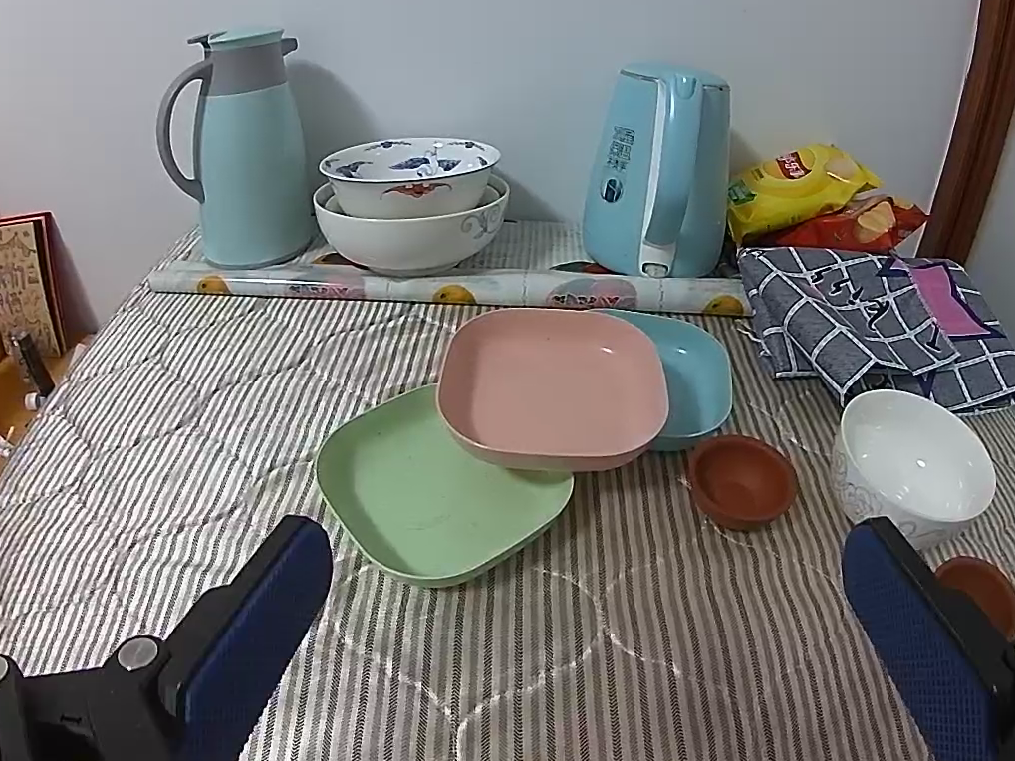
Which border of the frame, right or left, lies furthest from the pale blue thermos jug at pixel [252, 191]?
=> Right
Suppose the blue electric kettle at pixel [656, 191] gets packed so it sits right over the pale blue thermos jug at pixel [252, 191]. In the photo, does the blue electric kettle at pixel [656, 191] move left or right?
=> Left
Relative to the blue plate at pixel [695, 362], is steering to the left a move away from or toward it?
=> Away from
